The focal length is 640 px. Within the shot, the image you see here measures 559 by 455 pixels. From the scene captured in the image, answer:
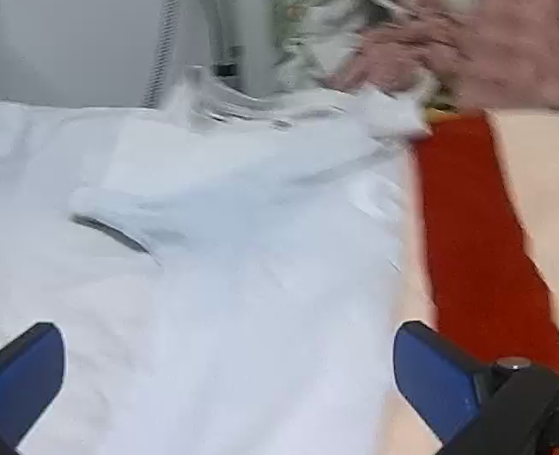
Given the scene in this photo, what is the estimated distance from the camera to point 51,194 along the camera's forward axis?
0.56 meters

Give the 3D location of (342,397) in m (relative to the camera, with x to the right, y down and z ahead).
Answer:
(0.035, 0.094, 0.343)

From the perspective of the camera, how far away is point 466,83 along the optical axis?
968 mm

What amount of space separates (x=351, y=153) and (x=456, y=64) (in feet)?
1.48

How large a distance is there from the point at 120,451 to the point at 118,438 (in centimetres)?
1.0

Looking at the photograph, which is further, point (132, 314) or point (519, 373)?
point (132, 314)

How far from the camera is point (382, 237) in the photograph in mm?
500

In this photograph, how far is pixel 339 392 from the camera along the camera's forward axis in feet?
1.14

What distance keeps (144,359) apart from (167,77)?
149.0cm

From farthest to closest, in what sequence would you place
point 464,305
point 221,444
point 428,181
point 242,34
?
point 242,34
point 428,181
point 464,305
point 221,444

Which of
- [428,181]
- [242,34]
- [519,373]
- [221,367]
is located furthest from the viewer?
[242,34]

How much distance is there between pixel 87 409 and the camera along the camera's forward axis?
1.142ft

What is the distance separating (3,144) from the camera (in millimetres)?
621

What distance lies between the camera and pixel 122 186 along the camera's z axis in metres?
0.59

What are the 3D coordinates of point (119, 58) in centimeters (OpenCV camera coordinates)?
(-46.8, -49.6, 178.8)

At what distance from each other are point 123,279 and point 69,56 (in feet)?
5.05

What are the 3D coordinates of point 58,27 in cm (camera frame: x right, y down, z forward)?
(-66.2, -59.7, 177.1)

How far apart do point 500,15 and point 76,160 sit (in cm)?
67.9

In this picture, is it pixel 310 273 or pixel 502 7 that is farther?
pixel 502 7

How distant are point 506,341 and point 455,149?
0.27 metres

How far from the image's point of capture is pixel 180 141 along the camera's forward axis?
2.127 feet

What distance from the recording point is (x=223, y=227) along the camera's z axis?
53.2cm

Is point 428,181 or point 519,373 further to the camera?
point 428,181
